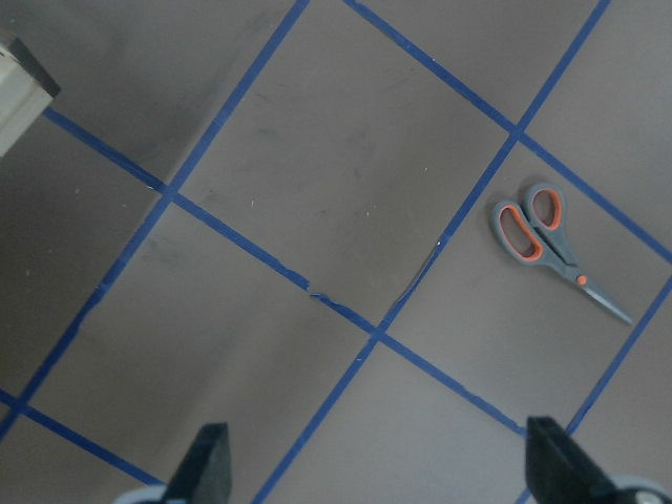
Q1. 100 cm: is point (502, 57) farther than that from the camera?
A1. no

